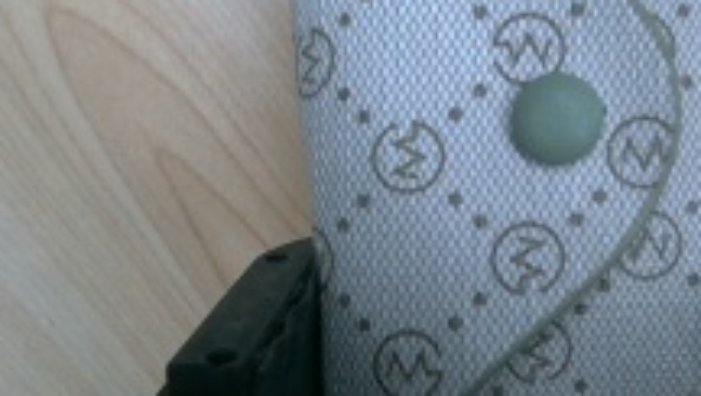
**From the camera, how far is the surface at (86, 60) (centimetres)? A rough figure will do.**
18 centimetres

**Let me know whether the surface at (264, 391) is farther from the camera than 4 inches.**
no

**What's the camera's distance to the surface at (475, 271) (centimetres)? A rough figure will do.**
7 centimetres

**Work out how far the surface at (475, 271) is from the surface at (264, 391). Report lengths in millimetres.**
24 millimetres

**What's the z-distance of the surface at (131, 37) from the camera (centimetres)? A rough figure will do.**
18 centimetres

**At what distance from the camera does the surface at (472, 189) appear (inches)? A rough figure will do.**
3 inches

